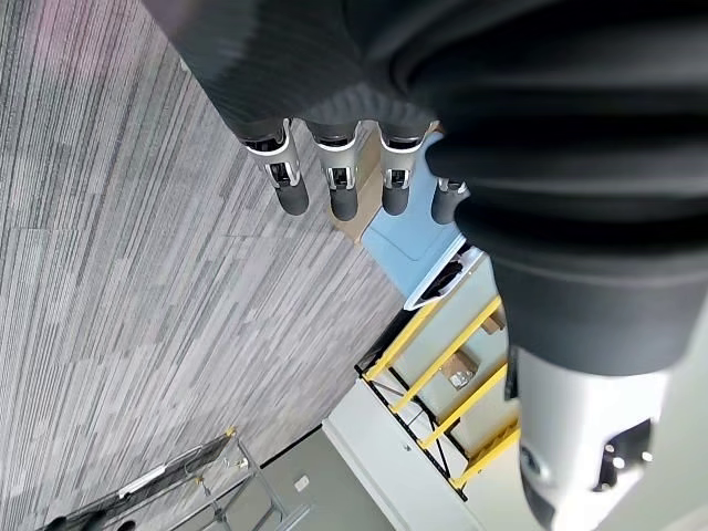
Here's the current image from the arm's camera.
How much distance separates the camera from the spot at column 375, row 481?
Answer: 280 cm.
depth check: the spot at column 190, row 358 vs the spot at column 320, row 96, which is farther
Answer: The spot at column 190, row 358.
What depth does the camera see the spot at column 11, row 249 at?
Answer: 59 cm.
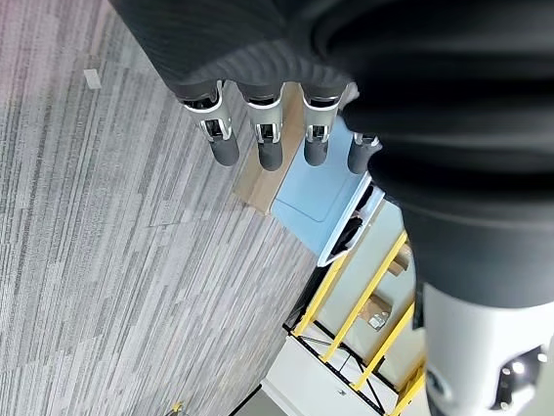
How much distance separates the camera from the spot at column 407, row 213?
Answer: 7 cm.
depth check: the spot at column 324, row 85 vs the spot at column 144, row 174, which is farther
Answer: The spot at column 144, row 174.
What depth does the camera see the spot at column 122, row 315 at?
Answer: 97 cm.
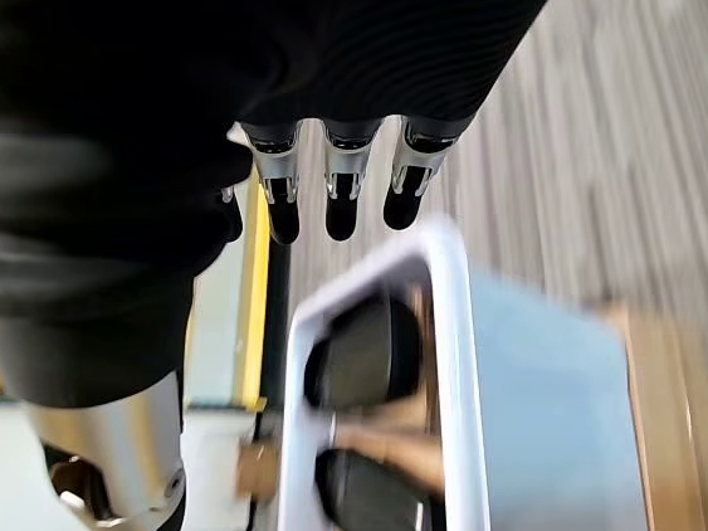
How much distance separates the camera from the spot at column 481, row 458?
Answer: 24 cm.
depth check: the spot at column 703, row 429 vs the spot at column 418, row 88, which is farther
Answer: The spot at column 703, row 429.
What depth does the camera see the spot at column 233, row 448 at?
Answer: 148 cm.
